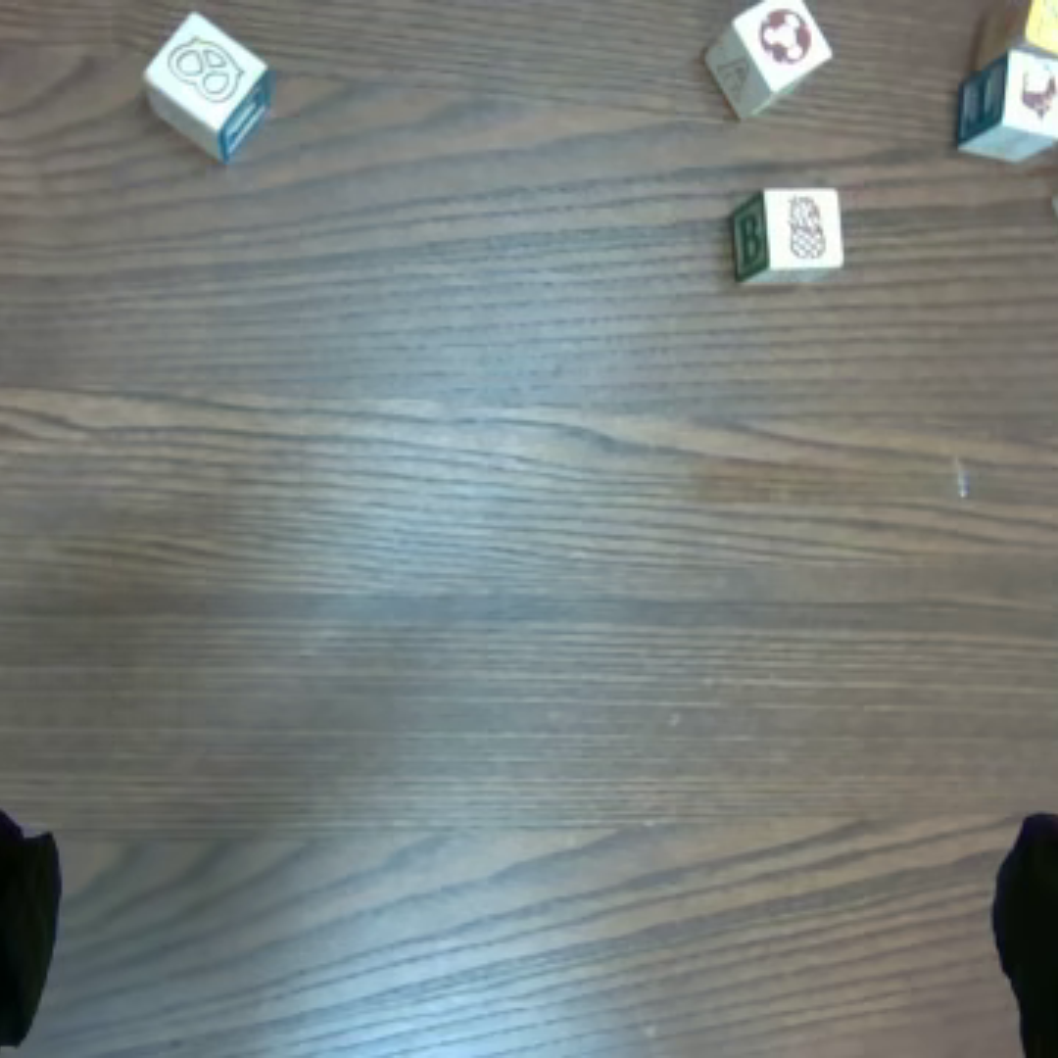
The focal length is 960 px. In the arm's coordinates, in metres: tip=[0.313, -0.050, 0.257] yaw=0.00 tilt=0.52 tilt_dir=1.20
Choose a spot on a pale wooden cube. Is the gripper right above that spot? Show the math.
Pale wooden cube: pixel (786, 224)
Where the gripper would land: (343, 635)
Gap right in the image: about 0.161 m
Gap up in the image: about 0.156 m
Image right, in the arm's axes = (cos(yaw), sin(yaw)) = (cos(0.00), sin(0.00)) = (1.000, 0.000)
Image up, in the arm's axes = (-sin(yaw), cos(yaw)) = (0.000, 1.000)
Move = gap right * image right + gap up * image up = 0.161 * (1.000, 0.000) + 0.156 * (0.000, 1.000) = (0.161, 0.156) m
Goal = tip + move = (0.313, -0.050) + (0.161, 0.156) = (0.474, 0.106) m
Distance to move = sqrt(0.161^2 + 0.156^2) = 0.224 m
Lined up (within 0.02 m)? 0.224 >= 0.02, so no
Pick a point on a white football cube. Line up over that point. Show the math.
White football cube: pixel (1021, 92)
Where the gripper would land: (343, 635)
Gap right in the image: about 0.262 m
Gap up in the image: about 0.216 m
Image right, in the arm's axes = (cos(yaw), sin(yaw)) = (cos(0.00), sin(0.00)) = (1.000, 0.000)
Image up, in the arm's axes = (-sin(yaw), cos(yaw)) = (0.000, 1.000)
Move = gap right * image right + gap up * image up = 0.262 * (1.000, 0.000) + 0.216 * (0.000, 1.000) = (0.262, 0.216) m
Goal = tip + move = (0.313, -0.050) + (0.262, 0.216) = (0.575, 0.166) m
Distance to move = sqrt(0.262^2 + 0.216^2) = 0.340 m
Lined up already (within 0.02 m)? 0.340 >= 0.02, so no
